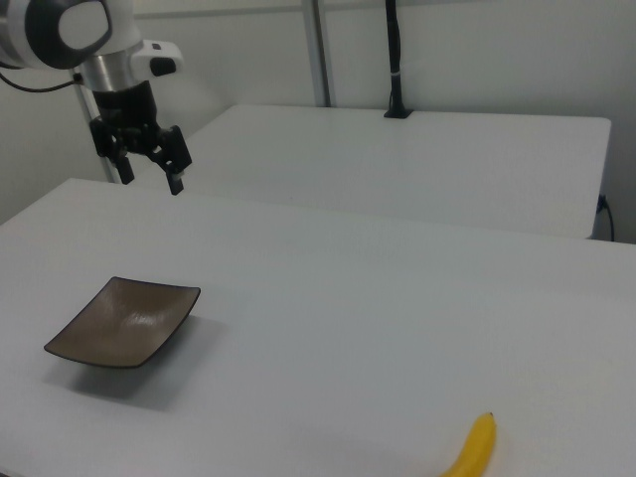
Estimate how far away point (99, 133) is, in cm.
86.6
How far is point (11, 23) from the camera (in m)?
0.63
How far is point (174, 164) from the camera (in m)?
0.83
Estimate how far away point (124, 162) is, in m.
0.90
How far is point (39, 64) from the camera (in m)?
0.66
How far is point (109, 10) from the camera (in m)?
0.71
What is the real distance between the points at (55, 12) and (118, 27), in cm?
10.6
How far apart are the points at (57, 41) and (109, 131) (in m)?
0.22
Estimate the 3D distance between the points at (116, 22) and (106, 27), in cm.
3.6
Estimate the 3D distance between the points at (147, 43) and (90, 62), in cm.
8.4
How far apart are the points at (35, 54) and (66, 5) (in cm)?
6.1
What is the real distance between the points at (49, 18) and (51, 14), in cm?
0.5
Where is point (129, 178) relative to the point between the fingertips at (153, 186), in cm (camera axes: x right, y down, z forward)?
-4.0, -1.3, 1.4
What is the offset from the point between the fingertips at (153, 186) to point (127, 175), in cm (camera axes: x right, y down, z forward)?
-4.1, -1.7, 0.9
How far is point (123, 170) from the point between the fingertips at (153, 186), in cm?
5.0
